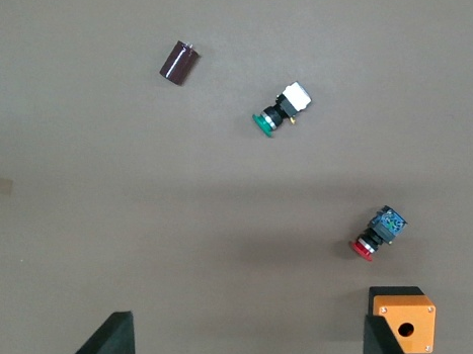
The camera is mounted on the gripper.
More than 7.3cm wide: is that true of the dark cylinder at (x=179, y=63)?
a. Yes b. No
b.
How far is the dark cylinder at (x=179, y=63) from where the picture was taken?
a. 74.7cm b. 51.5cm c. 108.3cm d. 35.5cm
b.
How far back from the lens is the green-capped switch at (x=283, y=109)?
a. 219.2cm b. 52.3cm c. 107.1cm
b.
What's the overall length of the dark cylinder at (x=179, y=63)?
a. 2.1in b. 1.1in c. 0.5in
a.
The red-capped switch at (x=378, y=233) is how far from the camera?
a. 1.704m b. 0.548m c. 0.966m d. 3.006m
b.
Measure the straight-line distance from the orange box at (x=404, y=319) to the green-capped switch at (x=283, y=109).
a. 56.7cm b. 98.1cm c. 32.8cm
c.
